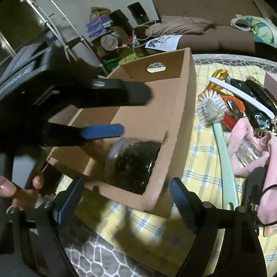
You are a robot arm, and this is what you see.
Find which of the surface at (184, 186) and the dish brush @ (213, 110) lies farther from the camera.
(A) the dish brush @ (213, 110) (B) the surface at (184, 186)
A
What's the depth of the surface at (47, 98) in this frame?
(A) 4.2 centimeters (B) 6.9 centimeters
B
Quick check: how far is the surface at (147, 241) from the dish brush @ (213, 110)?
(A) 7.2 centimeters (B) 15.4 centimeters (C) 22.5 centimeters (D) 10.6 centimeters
C
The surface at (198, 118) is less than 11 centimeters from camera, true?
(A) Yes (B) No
B
